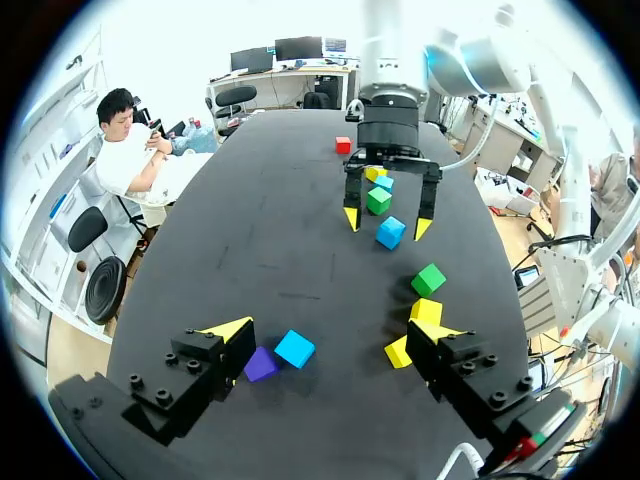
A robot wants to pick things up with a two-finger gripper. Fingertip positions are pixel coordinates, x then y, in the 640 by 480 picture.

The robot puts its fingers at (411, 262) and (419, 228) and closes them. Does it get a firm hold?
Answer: No

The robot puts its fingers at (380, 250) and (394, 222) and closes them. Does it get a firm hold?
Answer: Yes

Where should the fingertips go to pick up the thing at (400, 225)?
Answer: [[375, 226], [403, 246]]

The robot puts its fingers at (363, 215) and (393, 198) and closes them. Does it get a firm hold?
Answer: Yes

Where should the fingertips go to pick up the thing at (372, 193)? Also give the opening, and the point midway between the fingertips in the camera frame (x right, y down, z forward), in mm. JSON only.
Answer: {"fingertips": [[357, 203], [395, 203]], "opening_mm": 68, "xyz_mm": [80, -71, 348]}

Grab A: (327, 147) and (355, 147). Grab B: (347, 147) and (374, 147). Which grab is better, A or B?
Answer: A

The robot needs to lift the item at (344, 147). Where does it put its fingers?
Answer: [[329, 147], [354, 148]]

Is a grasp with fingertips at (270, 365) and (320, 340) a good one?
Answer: No

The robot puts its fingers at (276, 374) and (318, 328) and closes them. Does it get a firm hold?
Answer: No

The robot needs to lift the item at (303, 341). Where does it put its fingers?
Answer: [[278, 337], [317, 364]]

